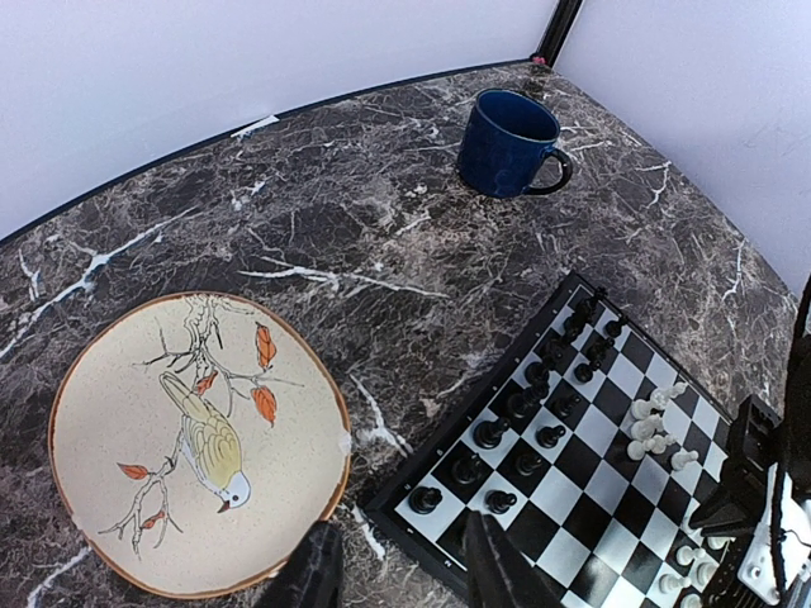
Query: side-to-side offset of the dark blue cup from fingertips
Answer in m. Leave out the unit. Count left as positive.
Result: -0.100
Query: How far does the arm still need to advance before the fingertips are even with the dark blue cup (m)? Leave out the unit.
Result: 0.340
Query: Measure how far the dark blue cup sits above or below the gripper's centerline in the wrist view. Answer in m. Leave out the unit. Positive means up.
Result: 0.073
